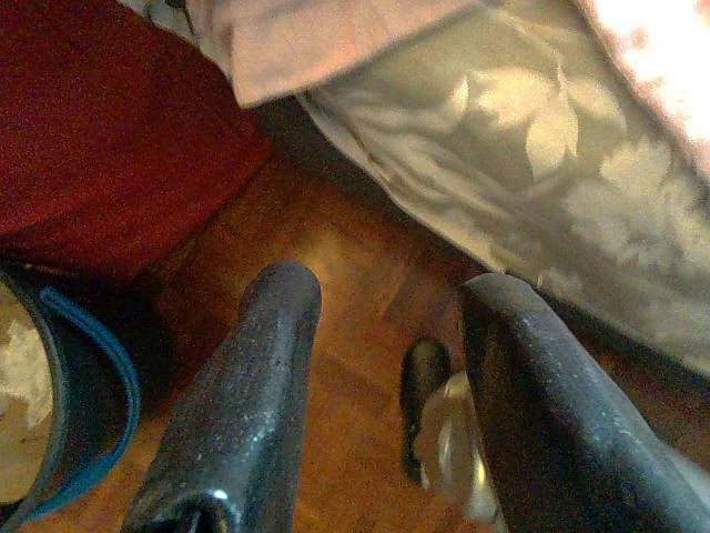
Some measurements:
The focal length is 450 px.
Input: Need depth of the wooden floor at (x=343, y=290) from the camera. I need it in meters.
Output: approx. 0.652 m
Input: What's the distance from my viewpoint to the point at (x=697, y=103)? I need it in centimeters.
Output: approx. 21.2 cm
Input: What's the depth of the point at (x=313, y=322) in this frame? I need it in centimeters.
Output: approx. 8.9 cm
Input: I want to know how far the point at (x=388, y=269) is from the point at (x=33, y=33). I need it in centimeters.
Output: approx. 46.2 cm
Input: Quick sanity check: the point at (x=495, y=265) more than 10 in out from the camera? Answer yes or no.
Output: yes
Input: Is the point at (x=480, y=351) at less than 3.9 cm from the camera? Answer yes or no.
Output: no
